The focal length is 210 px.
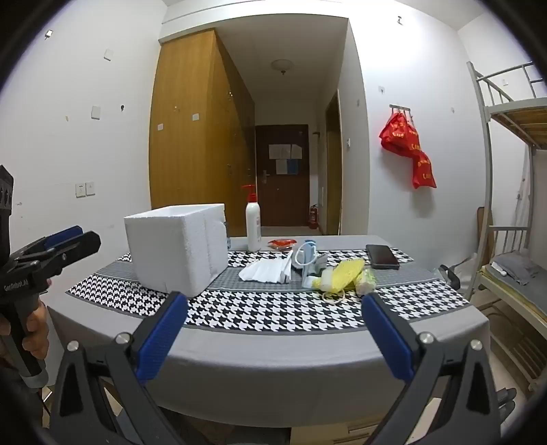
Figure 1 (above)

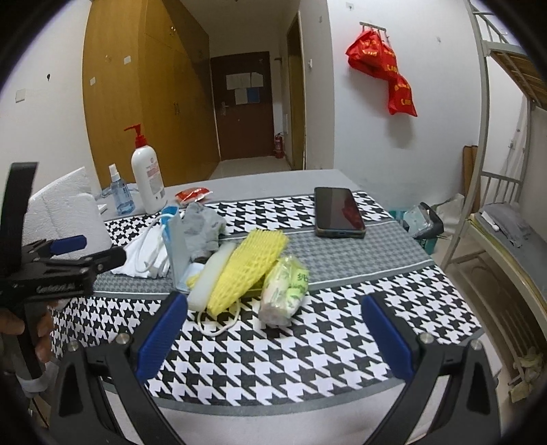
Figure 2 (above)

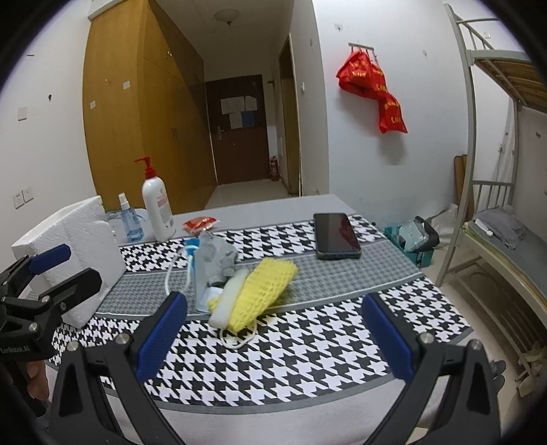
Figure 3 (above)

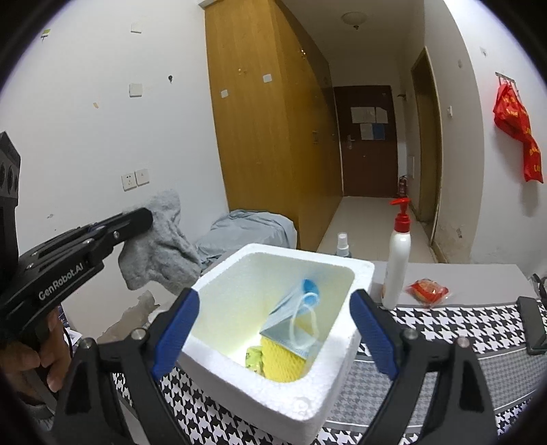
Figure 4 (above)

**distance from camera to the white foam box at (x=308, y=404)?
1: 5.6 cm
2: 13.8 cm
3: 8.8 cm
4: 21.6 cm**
3: 8.8 cm

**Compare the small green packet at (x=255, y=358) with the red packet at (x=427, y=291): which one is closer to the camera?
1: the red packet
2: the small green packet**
2: the small green packet

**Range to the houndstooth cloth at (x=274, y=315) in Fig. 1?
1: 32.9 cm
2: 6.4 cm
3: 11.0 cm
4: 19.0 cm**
1: 32.9 cm

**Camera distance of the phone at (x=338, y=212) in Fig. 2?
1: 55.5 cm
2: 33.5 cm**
2: 33.5 cm

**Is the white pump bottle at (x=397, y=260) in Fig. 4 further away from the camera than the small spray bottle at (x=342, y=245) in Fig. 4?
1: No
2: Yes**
1: No

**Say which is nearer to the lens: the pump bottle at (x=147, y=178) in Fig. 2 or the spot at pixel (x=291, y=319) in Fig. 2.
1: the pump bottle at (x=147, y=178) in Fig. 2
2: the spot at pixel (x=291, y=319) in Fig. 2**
2: the spot at pixel (x=291, y=319) in Fig. 2

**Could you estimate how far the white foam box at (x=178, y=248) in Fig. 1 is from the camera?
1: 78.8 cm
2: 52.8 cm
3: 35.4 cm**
3: 35.4 cm

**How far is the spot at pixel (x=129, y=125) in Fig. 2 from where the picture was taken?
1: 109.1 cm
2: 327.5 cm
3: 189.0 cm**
1: 109.1 cm

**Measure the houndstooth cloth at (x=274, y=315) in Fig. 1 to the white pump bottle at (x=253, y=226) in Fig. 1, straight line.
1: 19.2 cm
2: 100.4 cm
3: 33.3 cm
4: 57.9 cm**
3: 33.3 cm

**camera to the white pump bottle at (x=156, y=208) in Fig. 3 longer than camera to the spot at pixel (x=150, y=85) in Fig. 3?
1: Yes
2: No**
2: No

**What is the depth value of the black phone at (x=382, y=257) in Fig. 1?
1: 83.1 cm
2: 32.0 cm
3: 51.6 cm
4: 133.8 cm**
3: 51.6 cm

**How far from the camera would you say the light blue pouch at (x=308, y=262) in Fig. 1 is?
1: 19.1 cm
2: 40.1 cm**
2: 40.1 cm

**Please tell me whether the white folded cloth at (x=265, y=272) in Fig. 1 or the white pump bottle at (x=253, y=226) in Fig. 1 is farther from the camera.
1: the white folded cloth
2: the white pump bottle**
2: the white pump bottle

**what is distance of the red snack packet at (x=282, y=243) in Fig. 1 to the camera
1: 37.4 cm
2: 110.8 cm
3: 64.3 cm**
3: 64.3 cm

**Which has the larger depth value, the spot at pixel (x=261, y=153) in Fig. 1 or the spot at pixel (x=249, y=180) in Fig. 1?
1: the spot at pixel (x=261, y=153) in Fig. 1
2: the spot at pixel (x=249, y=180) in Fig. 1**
1: the spot at pixel (x=261, y=153) in Fig. 1

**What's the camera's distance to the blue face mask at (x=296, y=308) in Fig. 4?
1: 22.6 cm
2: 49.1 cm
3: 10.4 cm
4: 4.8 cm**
1: 22.6 cm

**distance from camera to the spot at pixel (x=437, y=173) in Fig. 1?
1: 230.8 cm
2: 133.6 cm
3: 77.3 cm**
2: 133.6 cm

